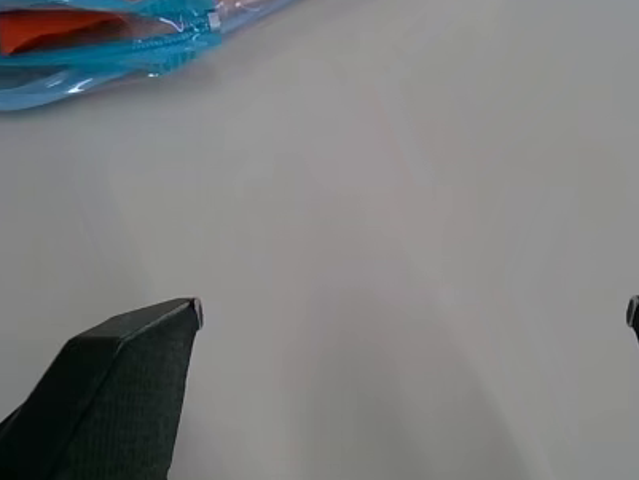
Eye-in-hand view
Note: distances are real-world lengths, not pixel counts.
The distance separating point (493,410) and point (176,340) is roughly 3.1 inches.
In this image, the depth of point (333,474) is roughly 5.1 inches.
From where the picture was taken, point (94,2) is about 6.4 inches away.
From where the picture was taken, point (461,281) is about 6.2 inches away.
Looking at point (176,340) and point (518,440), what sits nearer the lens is point (176,340).
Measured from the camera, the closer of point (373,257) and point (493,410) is point (493,410).
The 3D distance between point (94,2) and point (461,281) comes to 4.6 inches.
